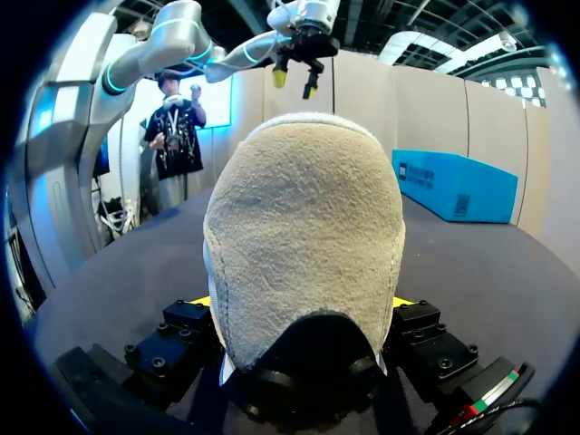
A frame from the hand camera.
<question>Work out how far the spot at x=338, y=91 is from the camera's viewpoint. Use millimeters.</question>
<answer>1321</answer>
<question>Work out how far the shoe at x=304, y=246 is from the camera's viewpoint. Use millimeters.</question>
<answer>56</answer>
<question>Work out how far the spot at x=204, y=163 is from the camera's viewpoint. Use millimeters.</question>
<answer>1770</answer>
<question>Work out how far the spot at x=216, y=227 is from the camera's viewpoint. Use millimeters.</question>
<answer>61</answer>
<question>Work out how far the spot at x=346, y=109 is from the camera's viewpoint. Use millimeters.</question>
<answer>1394</answer>
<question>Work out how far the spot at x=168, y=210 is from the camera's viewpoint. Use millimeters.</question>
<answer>377</answer>
